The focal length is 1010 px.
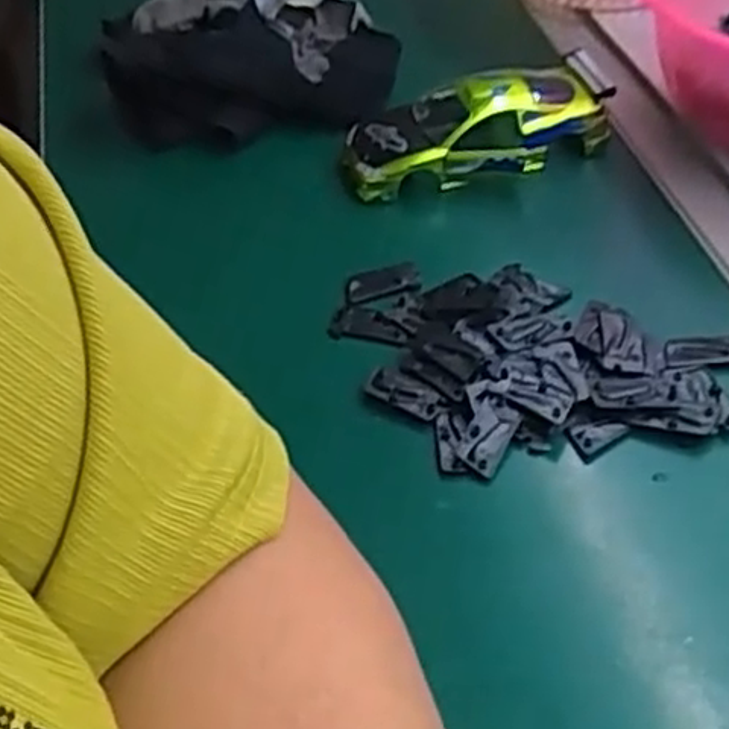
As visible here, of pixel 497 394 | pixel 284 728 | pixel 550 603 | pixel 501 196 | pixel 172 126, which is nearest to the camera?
pixel 284 728

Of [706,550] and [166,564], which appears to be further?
[706,550]

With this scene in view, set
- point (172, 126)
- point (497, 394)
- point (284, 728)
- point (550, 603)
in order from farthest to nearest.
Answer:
point (172, 126) → point (497, 394) → point (550, 603) → point (284, 728)

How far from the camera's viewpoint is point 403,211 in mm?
509

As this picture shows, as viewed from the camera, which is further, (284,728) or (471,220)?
(471,220)

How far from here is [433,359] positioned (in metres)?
0.415

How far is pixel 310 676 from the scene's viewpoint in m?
0.241

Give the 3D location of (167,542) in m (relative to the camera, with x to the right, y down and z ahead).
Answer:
(-0.047, 0.043, 0.240)

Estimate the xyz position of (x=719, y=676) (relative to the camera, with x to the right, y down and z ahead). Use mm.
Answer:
(112, 99, 315)

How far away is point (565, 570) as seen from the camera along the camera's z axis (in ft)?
1.163

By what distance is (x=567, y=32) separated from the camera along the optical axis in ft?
2.066

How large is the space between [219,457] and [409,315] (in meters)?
0.199

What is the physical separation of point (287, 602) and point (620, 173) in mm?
332

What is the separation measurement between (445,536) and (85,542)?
0.565 feet

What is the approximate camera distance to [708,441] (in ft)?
1.245

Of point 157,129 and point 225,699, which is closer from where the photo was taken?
point 225,699

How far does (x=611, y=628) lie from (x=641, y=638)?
1.1 cm

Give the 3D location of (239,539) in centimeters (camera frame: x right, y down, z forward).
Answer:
(-3.2, 4.5, 25.7)

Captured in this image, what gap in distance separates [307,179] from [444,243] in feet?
0.264

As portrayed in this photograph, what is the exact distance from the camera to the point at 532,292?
17.38 inches

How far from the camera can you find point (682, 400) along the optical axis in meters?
0.389

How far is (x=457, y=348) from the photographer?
41.6 centimetres

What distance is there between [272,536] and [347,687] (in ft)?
0.145
